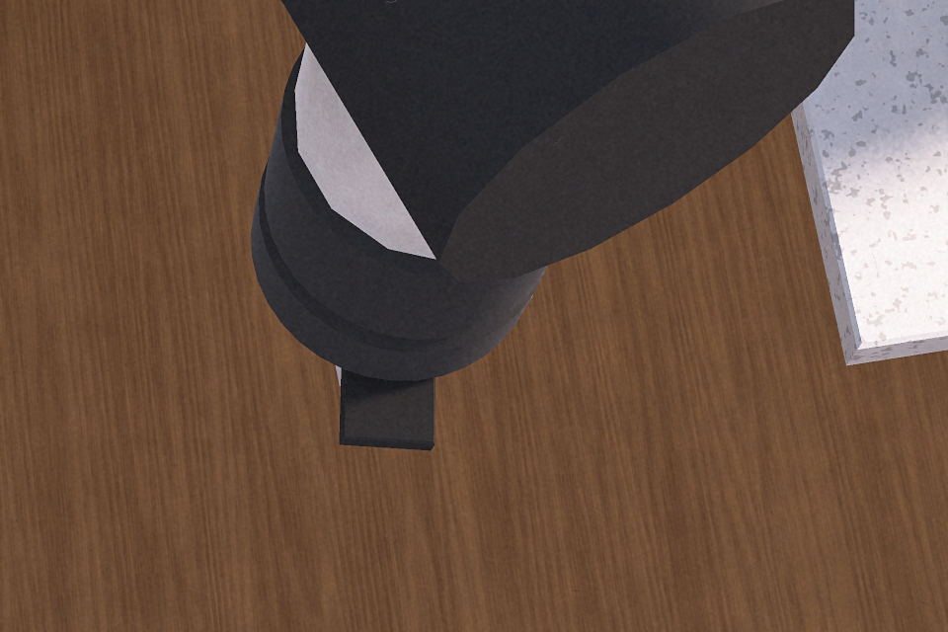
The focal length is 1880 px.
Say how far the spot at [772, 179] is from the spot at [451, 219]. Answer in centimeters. 139.3 cm
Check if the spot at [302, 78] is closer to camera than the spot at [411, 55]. Nope
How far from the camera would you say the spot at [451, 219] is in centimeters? 30.5 cm
